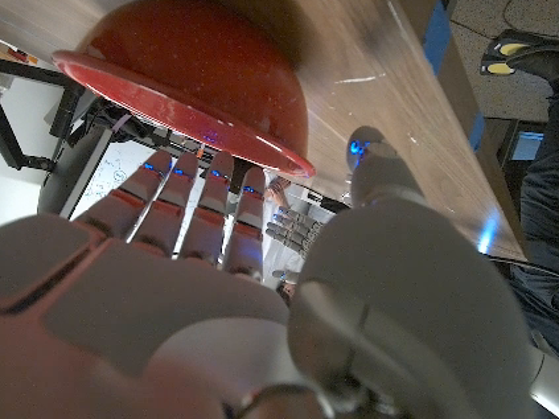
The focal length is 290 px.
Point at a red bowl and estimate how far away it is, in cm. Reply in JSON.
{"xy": [193, 69], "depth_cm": 12.1}
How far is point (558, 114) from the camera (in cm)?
121.1
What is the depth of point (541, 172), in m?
1.19
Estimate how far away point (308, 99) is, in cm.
22.6
